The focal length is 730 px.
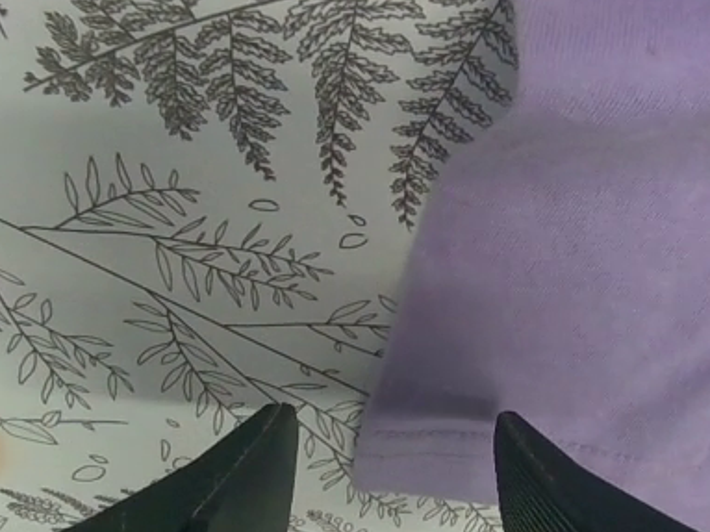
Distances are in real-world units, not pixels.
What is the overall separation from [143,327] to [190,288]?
0.01m

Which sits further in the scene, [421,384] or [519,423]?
[421,384]

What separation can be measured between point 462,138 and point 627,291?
45 mm

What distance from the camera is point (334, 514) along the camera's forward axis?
174 millimetres

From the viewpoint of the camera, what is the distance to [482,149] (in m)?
0.12

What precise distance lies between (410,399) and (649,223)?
0.06m

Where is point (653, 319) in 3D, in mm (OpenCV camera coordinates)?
(58, 10, 139)

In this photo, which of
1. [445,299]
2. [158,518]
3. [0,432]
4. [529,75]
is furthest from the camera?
[0,432]

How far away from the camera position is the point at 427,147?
122 millimetres

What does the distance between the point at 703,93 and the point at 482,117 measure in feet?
0.12

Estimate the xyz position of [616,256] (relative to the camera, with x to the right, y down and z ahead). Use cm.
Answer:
(4.8, -0.2, 13.2)

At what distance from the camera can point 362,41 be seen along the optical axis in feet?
0.37

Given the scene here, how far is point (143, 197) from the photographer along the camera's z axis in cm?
13.0

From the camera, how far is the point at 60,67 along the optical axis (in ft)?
0.39

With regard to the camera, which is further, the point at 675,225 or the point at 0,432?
the point at 0,432

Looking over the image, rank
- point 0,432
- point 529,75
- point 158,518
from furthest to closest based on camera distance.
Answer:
point 0,432 > point 529,75 > point 158,518

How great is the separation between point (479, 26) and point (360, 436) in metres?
0.09

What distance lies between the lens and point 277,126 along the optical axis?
12.2 centimetres

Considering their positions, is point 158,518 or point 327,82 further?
point 327,82

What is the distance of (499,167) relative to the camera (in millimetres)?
124

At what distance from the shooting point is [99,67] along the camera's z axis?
11.8 centimetres

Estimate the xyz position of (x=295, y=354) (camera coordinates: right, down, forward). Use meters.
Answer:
(-0.012, 0.018, 0.148)

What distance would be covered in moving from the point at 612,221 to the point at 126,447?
4.54 inches
